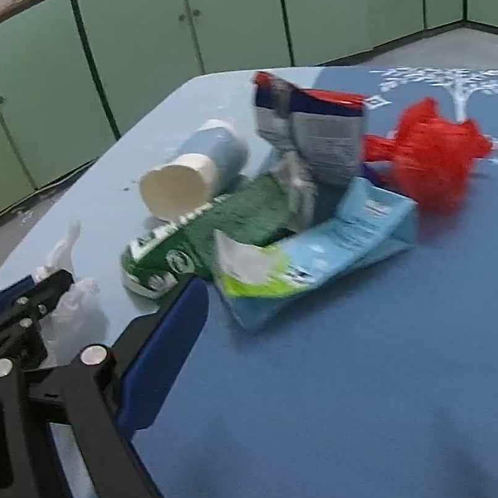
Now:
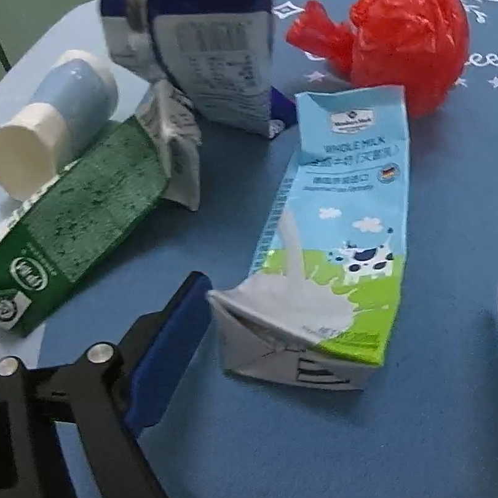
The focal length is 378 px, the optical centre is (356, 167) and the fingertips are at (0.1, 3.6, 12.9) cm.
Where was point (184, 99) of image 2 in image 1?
[306, 164]
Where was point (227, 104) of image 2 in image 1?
[333, 171]
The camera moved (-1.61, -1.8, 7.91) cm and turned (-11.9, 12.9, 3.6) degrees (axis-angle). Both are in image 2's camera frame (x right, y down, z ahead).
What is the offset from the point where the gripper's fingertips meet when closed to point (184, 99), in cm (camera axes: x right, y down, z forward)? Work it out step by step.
Match in image 1: (306, 164)
Lens distortion: too large to triangulate
Depth by eye ≈ 13.5 cm
Right of the camera ≈ -6.7 cm
Down from the camera ≈ -2.7 cm
From the fingertips = (right, down, depth) − fingertips = (-6.7, -2.7, 13.5) − (0.1, 3.6, 12.9) = (-6.8, -6.3, 0.6) cm
Between the fingers? no
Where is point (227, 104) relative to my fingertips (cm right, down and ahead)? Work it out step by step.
Match in image 1: (333, 171)
Lens distortion: too large to triangulate
Depth by eye ≈ 15.2 cm
Right of the camera ≈ -5.5 cm
Down from the camera ≈ -2.7 cm
From the fingertips = (right, down, depth) − fingertips = (-5.5, -2.7, 15.2) − (0.1, 3.6, 12.9) = (-5.6, -6.3, 2.3) cm
Between the fingers? no
